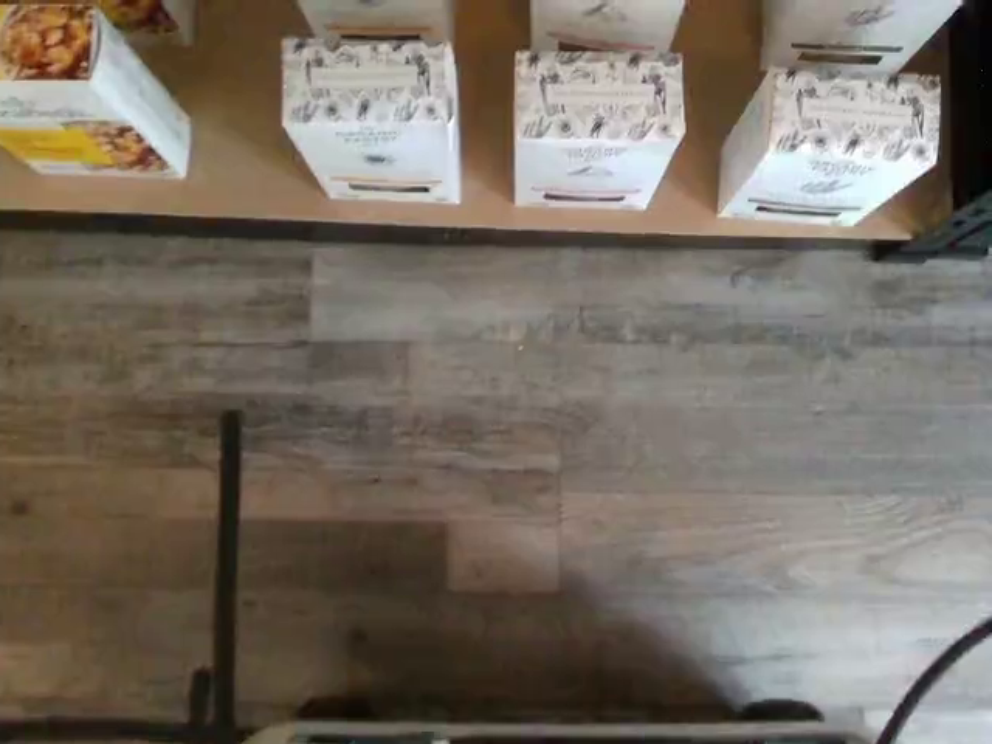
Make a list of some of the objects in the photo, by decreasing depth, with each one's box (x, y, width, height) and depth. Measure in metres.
- white yellow food box: [0, 5, 191, 173], 0.693 m
- white patterned box: [282, 39, 180, 164], 0.672 m
- white patterned box: [515, 51, 170, 158], 0.671 m
- white patterned box: [719, 70, 222, 156], 0.665 m

